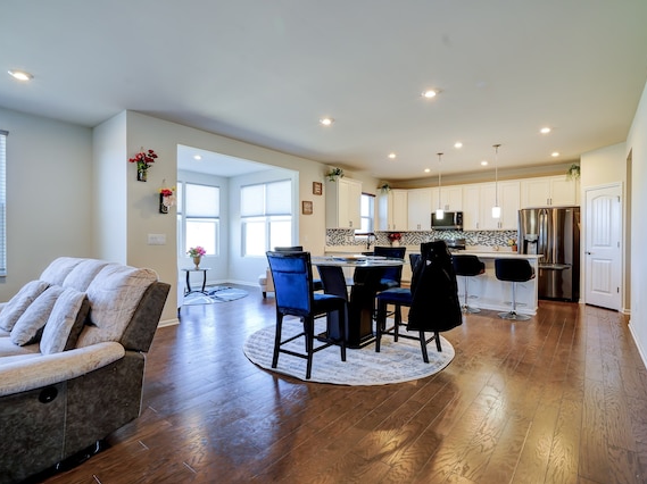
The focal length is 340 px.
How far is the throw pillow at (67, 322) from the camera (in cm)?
197.4
